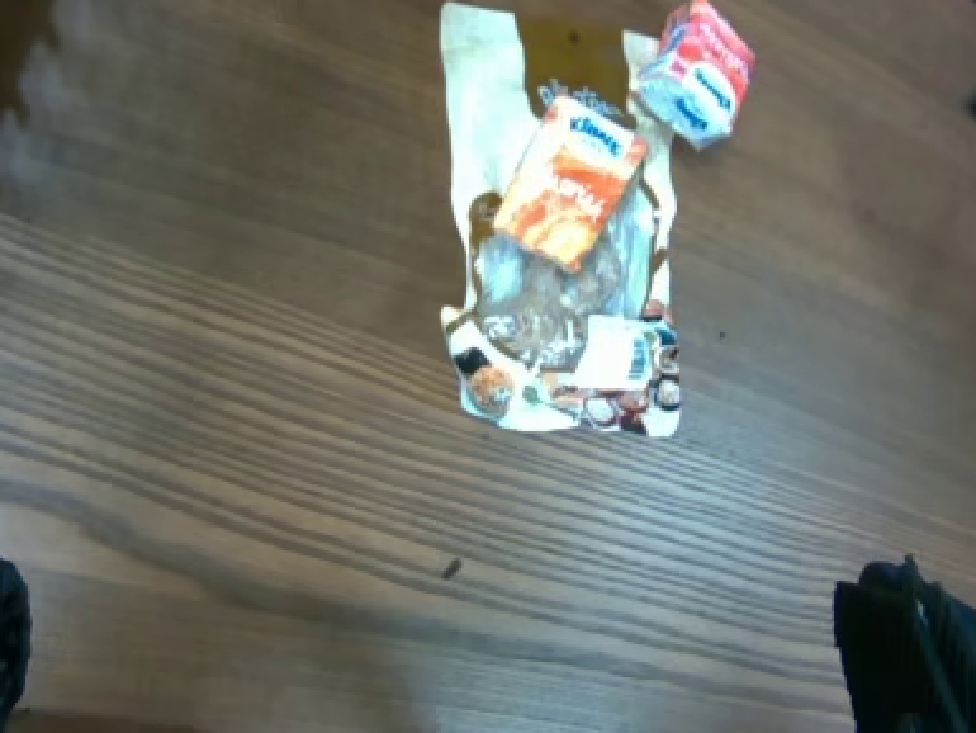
Does the packet at column 564, row 338 lie on the left-hand or right-hand side of the gripper?
Easy: right.
Tell me the distance from the viewpoint to the packet at column 564, row 338.
Its depth is about 43.4 cm.
